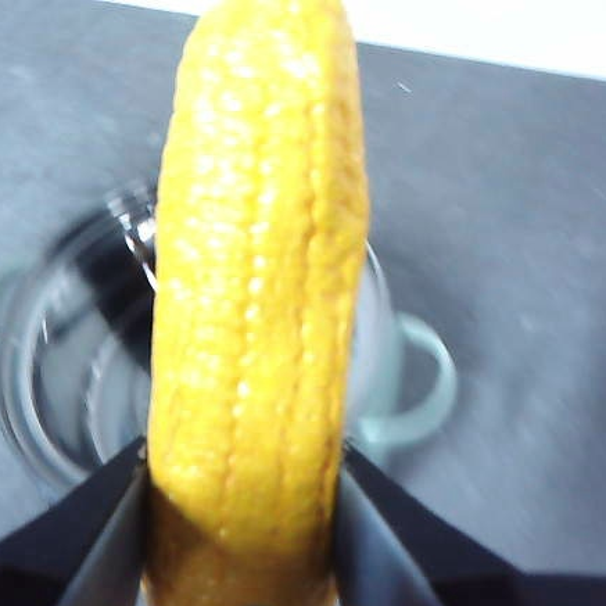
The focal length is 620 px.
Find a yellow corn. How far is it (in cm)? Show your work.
Pixel: (257, 304)
Edges: (151, 326), (352, 334)
Size in the image = sqrt((352 - 151)^2 + (334 - 326)^2) = 201 px
Real size ≈ 3.4 cm
Distance from the camera = focal length * real size / size in the image = 620 * 3.4 / 201 = 10.5 cm
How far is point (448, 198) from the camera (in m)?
0.55
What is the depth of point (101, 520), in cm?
9.1
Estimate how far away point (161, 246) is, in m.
0.10
